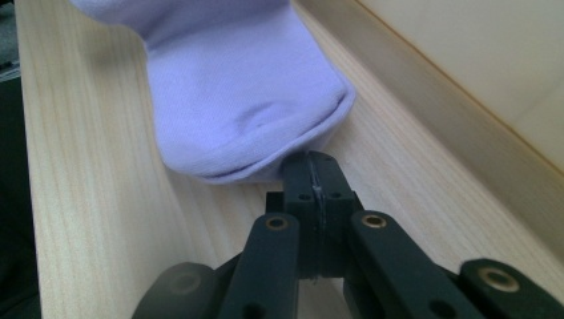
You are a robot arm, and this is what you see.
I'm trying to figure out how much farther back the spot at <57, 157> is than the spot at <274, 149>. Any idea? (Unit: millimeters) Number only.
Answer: 42
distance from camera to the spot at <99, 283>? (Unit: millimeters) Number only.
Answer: 103
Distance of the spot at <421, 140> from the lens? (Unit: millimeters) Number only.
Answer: 121
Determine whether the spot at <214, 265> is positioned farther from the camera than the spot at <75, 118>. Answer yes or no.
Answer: No.
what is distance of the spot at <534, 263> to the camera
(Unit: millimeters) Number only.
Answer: 96
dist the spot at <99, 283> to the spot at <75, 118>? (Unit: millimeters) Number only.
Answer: 83
